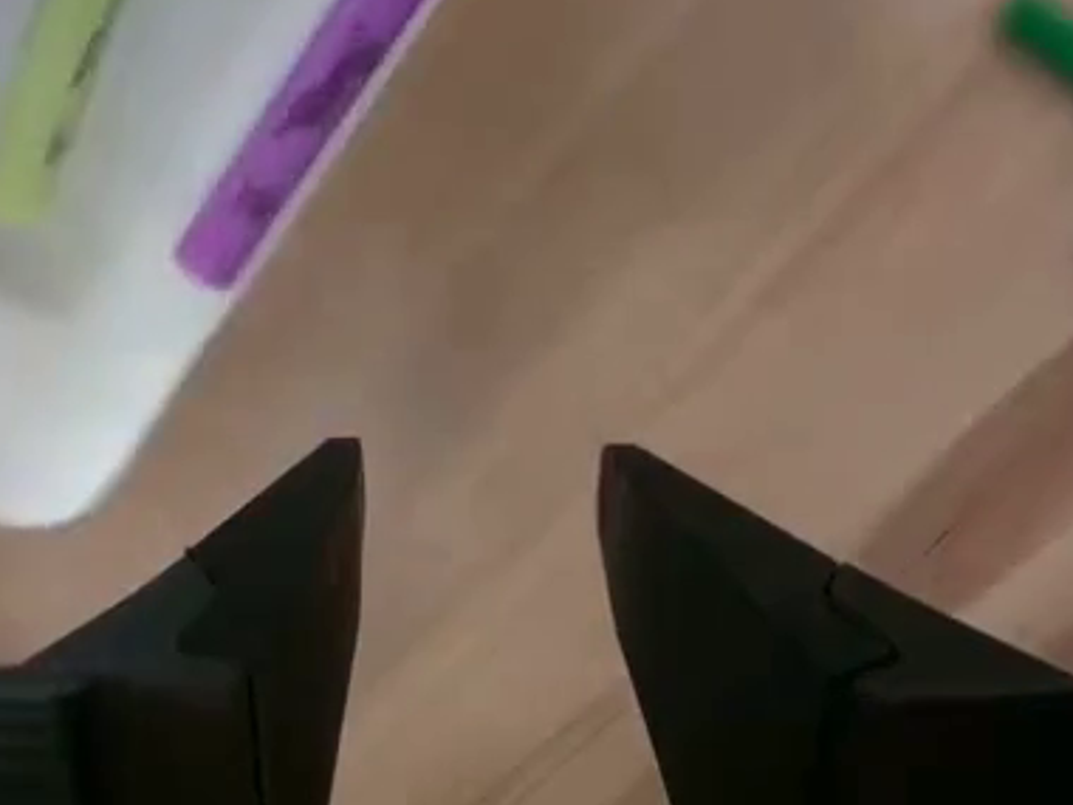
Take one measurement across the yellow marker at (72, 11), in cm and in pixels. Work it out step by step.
Actual size ≈ 1.7 cm
Edges: (41, 0), (110, 26)
Size in the image = √((110 − 41)² + (26 − 0)²) = 74 px
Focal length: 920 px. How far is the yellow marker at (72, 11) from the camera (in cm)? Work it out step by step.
Distance = focal length × actual size / size in the image = 920 × 1.7 / 74 = 21.1 cm
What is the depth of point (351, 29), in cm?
21.9
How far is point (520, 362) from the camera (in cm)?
25.3
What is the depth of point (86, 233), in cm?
25.0
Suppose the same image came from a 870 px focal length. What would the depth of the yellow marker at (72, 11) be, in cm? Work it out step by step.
Distance = focal length × actual size / size in the image = 870 × 1.7 / 74 = 20.0 cm
